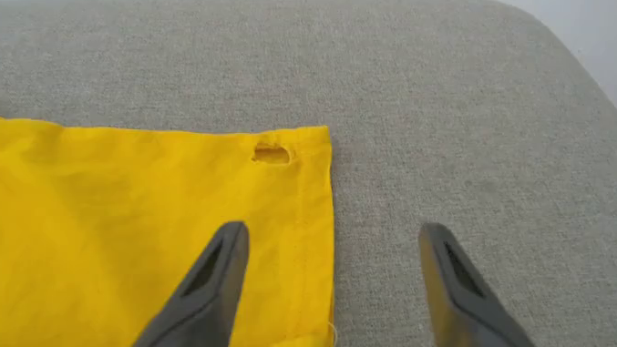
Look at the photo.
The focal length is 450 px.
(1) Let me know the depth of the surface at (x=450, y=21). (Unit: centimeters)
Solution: 37.3 cm.
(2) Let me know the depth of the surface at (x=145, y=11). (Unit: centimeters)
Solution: 36.3 cm.
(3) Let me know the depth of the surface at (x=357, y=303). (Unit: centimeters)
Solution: 19.6 cm.
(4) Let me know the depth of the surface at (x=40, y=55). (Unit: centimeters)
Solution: 30.9 cm.
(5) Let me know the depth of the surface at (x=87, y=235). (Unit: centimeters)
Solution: 20.5 cm.
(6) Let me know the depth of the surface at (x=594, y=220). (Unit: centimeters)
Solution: 23.5 cm.
